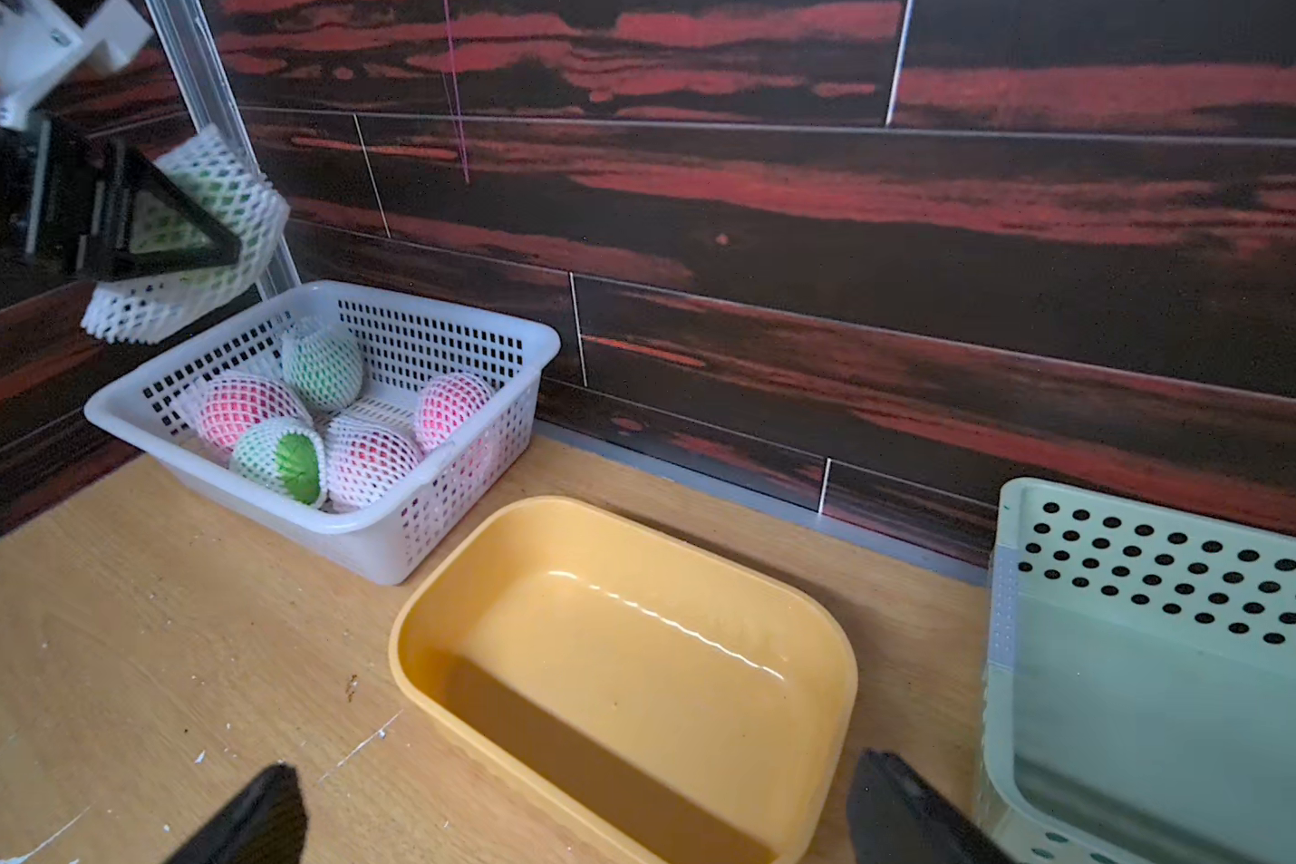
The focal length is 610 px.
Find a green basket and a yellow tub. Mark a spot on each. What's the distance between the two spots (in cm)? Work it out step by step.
Green basket: pixel (1194, 563), depth ≈ 34.5 cm
Yellow tub: pixel (625, 688), depth ≈ 38.1 cm
Offset in the image plane ≈ 33.0 cm
Depth offset = 38.1 − 34.5 = 3.6 cm
Straight-line distance = √(offset in the image plane² + depth offset²) = √(33.0² + 3.6²) = 33.2 cm
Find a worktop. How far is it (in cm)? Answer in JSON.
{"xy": [62, 704], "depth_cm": 42.2}
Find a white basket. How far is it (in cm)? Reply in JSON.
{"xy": [363, 527], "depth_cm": 37.7}
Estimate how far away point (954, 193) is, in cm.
33.4
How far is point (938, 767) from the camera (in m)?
0.33
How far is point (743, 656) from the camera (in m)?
0.38
